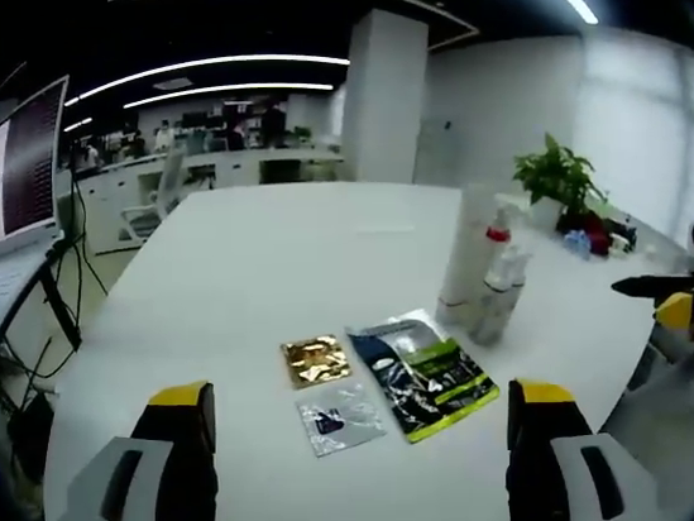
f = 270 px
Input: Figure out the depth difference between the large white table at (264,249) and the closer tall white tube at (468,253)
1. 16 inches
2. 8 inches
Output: 2.
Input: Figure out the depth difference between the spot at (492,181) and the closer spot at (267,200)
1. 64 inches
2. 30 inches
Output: 1.
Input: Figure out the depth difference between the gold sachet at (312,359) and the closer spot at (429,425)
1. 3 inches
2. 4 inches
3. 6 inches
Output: 1.
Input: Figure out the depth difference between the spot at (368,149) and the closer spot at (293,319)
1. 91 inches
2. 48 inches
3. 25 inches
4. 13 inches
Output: 1.
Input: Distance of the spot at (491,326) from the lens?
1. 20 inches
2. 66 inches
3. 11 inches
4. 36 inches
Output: 3.
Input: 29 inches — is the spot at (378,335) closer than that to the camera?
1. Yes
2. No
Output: 1.
